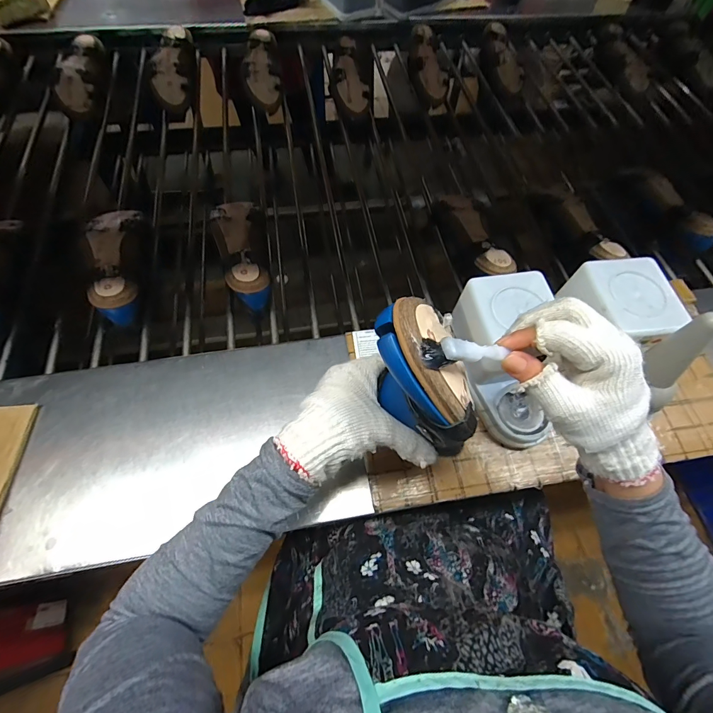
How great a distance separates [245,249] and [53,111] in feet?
2.498

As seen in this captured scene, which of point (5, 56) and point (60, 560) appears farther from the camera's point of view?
point (5, 56)

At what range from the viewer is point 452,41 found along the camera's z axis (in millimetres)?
1055

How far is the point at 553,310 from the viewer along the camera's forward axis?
26.0cm

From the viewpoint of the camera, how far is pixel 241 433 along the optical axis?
1.475 feet

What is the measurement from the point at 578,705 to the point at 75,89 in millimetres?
1170

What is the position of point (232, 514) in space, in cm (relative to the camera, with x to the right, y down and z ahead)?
(-9.3, 11.9, 27.6)

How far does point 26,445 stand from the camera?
0.435 metres

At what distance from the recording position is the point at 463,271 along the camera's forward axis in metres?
0.621

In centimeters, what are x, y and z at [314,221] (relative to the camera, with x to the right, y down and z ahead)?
(-12.8, -41.4, 111.9)

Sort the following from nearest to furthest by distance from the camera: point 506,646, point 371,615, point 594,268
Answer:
point 506,646 < point 371,615 < point 594,268

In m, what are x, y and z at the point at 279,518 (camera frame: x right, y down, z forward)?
(-0.059, 0.125, 0.281)

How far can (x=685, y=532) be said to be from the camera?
0.279 m

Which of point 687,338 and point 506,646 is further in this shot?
point 687,338

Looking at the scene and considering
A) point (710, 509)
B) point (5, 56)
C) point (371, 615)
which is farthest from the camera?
point (710, 509)

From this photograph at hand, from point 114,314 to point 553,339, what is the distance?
554mm

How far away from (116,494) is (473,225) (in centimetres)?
62.8

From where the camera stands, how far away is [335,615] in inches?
13.92

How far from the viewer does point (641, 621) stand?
0.319 m

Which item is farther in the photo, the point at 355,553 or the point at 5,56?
the point at 5,56

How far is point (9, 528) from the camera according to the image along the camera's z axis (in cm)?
39.0

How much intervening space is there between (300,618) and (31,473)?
0.347m

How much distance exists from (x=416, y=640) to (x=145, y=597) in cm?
19.9
